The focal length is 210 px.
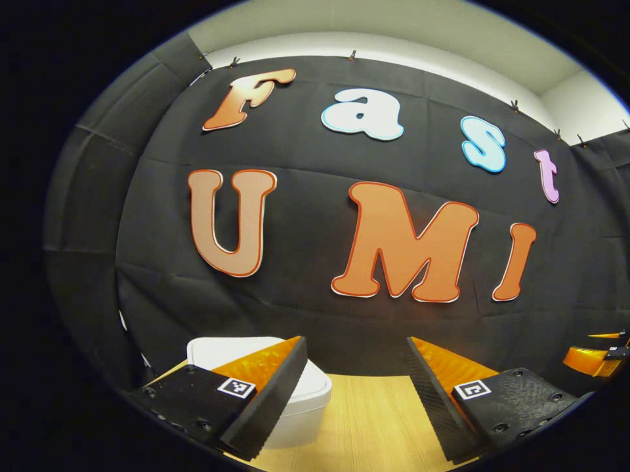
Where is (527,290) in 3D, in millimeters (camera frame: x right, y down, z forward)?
(748, 226, 432)

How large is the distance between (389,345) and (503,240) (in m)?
0.517

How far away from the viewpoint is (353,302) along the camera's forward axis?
51.2cm

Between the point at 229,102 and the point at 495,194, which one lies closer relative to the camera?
the point at 495,194

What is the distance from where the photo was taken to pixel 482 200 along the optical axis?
465 millimetres

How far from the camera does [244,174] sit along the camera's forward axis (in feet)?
1.704

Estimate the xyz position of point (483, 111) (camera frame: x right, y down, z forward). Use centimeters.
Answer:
(61.0, -57.1, 47.1)

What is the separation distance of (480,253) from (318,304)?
1.613 feet

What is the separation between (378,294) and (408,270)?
0.340 ft

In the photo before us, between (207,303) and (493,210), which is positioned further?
(207,303)

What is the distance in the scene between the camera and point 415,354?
0.311 ft

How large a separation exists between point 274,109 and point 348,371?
0.986m

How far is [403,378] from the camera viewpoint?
0.552 metres

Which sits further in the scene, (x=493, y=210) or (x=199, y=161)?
(x=199, y=161)

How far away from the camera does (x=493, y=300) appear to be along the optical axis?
456 mm

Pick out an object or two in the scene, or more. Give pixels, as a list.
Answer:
- white desktop bin [304,400]
- wooden table [369,427]

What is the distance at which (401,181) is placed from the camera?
1.642ft

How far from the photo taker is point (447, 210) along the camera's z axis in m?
0.476
